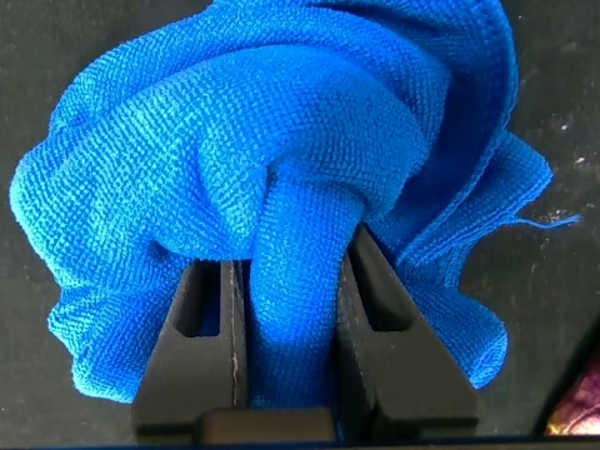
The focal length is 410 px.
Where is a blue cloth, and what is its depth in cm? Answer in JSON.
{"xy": [263, 163], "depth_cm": 7.7}
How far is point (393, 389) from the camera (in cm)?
6.7
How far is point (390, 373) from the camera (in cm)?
6.9
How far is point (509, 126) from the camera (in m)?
0.11
